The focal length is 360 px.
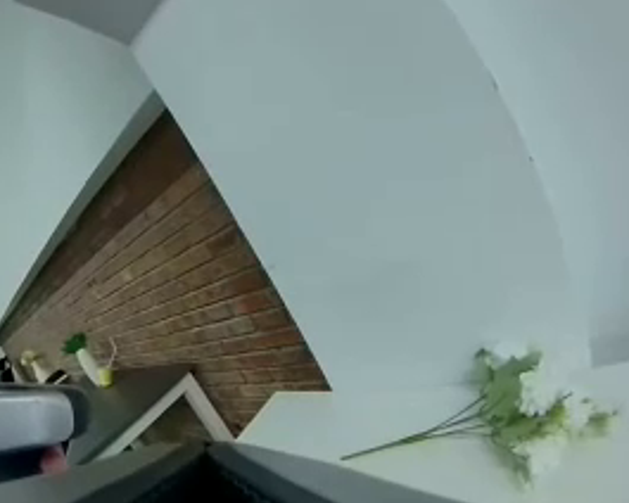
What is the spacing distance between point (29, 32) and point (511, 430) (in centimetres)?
123.5

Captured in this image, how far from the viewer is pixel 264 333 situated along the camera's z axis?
969 millimetres

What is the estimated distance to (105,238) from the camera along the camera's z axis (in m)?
1.13

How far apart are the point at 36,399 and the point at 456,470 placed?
431 millimetres

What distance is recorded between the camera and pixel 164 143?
818 millimetres

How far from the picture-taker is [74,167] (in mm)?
798

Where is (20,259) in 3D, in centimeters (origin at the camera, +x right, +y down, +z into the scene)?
(-136.1, 2.4, 130.2)

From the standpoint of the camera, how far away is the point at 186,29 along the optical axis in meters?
0.45

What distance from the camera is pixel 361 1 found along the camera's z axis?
35.3 cm

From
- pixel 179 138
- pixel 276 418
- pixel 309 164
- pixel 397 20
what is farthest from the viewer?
pixel 179 138

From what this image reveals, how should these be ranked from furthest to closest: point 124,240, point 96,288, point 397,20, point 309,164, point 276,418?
point 96,288 > point 124,240 > point 276,418 > point 309,164 > point 397,20

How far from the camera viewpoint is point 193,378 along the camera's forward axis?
1.20m

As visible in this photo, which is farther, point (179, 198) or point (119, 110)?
point (179, 198)

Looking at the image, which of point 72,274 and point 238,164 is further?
point 72,274

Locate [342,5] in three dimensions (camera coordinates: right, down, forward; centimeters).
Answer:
(4.3, -26.9, 36.3)

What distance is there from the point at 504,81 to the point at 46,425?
0.46 metres

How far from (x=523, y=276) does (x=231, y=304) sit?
0.75 meters

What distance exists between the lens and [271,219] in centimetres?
53.7

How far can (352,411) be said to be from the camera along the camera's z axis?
56.6 centimetres

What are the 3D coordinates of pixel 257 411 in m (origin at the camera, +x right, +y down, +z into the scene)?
(-0.180, 0.556, 1.157)

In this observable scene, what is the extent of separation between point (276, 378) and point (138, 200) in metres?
0.68

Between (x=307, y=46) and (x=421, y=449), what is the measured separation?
1.684 ft

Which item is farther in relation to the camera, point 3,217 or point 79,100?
point 3,217
